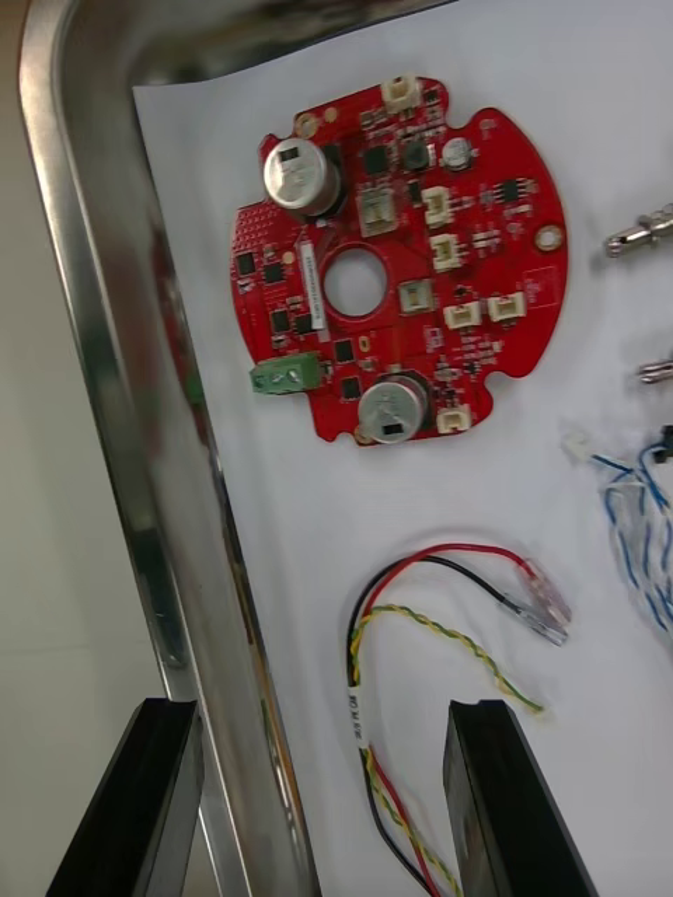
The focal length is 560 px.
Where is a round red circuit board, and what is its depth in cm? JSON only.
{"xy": [394, 259], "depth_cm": 14.5}
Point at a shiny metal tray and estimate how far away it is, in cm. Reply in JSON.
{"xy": [98, 352], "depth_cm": 14.0}
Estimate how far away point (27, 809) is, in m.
0.221
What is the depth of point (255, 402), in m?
0.168
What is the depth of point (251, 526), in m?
0.176
